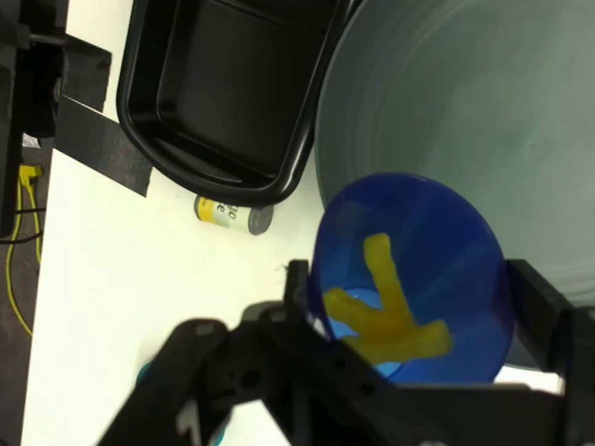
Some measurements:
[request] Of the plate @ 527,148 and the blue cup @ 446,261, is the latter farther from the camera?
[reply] no
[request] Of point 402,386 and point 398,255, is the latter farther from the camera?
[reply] yes
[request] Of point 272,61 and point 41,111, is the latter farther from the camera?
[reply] yes
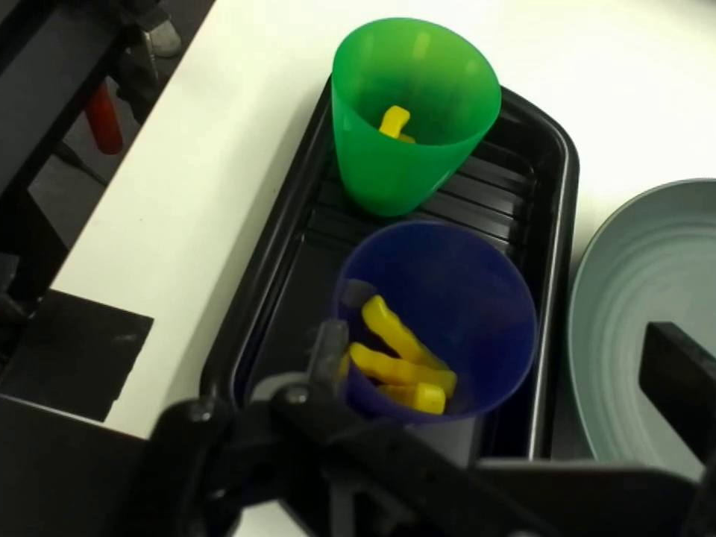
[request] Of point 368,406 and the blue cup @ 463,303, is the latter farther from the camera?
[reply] yes
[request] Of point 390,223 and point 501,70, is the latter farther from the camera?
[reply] yes
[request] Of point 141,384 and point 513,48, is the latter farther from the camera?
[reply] yes
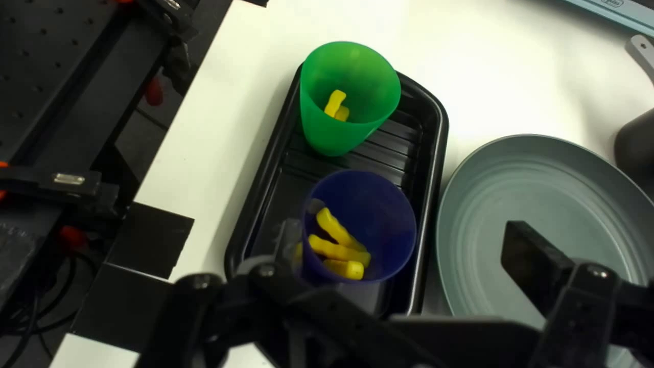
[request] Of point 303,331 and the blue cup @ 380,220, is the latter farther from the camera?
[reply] yes
